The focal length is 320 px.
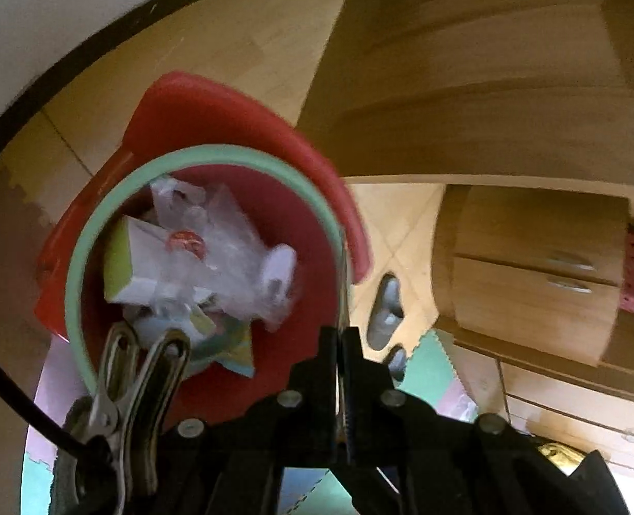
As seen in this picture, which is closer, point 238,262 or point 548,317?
point 238,262

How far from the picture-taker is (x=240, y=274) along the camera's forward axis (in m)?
0.248

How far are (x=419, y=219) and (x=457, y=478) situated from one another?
1160mm

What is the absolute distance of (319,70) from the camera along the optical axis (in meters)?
0.759

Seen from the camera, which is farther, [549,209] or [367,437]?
[549,209]

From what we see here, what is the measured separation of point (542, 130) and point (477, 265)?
81.1 centimetres

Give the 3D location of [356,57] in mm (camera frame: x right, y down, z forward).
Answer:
(88, -475, 638)

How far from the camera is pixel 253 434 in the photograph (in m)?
0.071

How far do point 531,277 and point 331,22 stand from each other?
1.027 meters

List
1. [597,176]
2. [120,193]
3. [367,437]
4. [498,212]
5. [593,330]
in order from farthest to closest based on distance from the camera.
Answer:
[498,212] > [593,330] > [597,176] > [120,193] > [367,437]

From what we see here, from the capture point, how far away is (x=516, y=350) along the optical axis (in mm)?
1041

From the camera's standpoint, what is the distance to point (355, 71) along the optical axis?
62.9 cm

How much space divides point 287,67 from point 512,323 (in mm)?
1149

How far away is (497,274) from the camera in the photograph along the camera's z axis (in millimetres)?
970

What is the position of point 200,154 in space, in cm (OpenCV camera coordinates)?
(-7.5, -6.5, 18.4)

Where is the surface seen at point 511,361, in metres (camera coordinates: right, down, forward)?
(0.766, 0.421, 1.037)

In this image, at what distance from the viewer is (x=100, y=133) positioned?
0.507 m

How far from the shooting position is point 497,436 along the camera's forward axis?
63 mm

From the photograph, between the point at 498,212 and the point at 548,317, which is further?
the point at 498,212

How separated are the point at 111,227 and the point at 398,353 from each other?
3.812ft

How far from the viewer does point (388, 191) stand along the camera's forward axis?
1017mm

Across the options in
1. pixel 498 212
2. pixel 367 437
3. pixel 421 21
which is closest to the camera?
pixel 367 437

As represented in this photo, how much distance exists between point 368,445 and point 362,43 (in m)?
0.802
